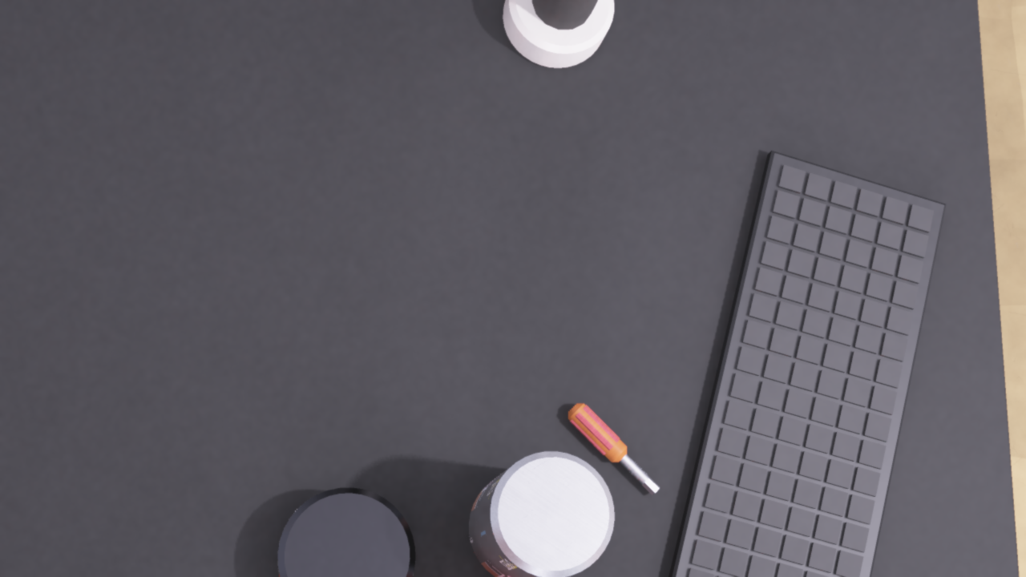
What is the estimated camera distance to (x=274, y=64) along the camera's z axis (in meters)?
1.09

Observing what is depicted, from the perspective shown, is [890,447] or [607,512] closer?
[607,512]

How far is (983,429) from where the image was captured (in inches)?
43.85

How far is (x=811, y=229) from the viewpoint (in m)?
1.11

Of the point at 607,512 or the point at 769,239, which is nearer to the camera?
the point at 607,512

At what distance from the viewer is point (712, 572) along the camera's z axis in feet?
3.44

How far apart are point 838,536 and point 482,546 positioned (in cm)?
24.3

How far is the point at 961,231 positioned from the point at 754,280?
0.538 ft

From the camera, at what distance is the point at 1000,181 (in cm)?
198.0

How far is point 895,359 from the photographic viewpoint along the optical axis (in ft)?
3.60

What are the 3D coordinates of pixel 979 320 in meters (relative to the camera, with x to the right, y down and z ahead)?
(0.327, 0.023, 1.131)

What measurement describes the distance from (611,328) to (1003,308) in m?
1.00

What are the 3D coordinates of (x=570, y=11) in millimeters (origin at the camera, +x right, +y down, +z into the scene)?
(38, -182, 1064)

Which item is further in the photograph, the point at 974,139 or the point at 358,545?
the point at 974,139

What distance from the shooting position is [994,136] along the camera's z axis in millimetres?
1992

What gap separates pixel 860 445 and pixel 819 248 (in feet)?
0.45

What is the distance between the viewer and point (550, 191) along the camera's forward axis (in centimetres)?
110.5
